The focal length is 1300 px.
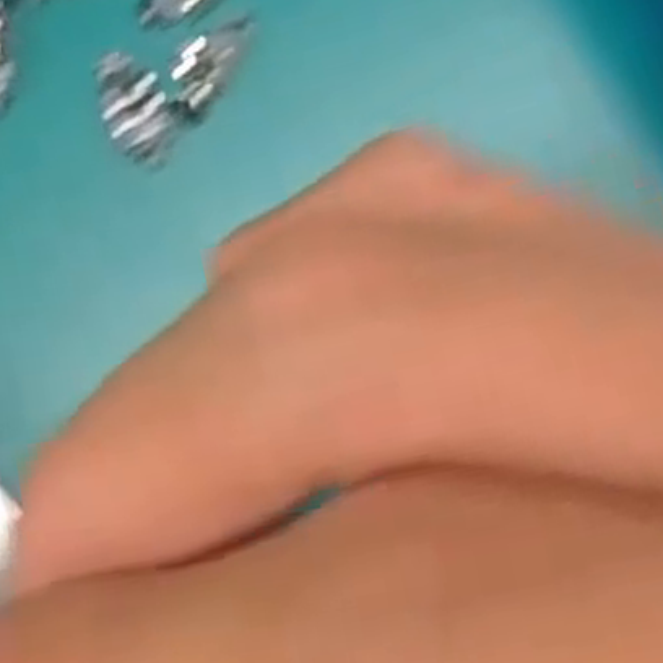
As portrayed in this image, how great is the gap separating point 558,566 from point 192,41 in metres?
0.221

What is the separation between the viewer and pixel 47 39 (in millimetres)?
280

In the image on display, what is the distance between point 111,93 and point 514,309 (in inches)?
7.92

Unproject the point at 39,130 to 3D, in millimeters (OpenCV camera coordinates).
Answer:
(-64, -44, 280)

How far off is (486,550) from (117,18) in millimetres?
224

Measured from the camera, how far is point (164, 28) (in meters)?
0.284

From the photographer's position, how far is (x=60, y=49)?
0.921ft

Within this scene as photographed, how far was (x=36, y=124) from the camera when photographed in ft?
0.921

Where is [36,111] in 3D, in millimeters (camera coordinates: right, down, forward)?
(-65, -49, 280)

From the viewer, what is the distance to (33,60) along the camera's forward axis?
0.279m

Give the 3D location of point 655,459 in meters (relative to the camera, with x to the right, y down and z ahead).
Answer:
(0.022, 0.009, 0.092)

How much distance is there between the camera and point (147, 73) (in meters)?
0.280

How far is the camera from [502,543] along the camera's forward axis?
84 mm

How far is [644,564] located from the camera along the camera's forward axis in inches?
3.34

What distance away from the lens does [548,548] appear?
84 mm
